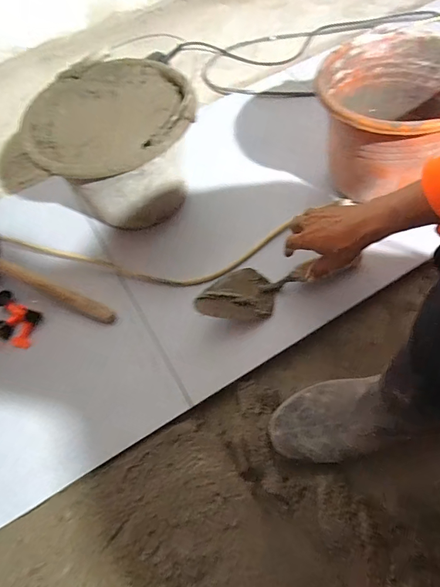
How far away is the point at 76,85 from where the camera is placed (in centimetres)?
62.6

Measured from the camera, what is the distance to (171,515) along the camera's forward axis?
491mm

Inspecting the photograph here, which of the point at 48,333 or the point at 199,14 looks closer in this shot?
the point at 48,333

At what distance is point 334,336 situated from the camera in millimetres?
603

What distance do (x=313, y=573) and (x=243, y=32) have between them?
4.705 feet

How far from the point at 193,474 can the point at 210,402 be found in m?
0.10

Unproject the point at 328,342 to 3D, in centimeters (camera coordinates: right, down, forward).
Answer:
(17.7, 8.0, 60.1)

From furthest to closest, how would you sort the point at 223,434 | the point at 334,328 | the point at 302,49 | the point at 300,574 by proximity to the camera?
1. the point at 302,49
2. the point at 334,328
3. the point at 223,434
4. the point at 300,574

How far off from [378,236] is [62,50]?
110.4 centimetres

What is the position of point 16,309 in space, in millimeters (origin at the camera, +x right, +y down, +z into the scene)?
(-349, 27, 629)

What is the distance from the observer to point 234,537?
474 mm

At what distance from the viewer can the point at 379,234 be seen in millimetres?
441

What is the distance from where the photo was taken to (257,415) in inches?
21.07

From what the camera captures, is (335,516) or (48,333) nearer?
(335,516)

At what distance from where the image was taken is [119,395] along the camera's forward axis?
0.57m

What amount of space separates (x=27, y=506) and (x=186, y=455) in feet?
0.74

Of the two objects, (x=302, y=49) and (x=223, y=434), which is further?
(x=302, y=49)

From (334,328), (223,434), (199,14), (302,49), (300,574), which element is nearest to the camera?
(300,574)

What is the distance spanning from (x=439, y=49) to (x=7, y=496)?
3.214 ft

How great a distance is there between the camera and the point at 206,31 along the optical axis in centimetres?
123.7

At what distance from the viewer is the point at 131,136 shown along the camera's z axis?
557 mm

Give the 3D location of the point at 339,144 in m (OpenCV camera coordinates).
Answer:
(0.190, -0.237, 0.582)

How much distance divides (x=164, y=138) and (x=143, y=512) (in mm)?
529
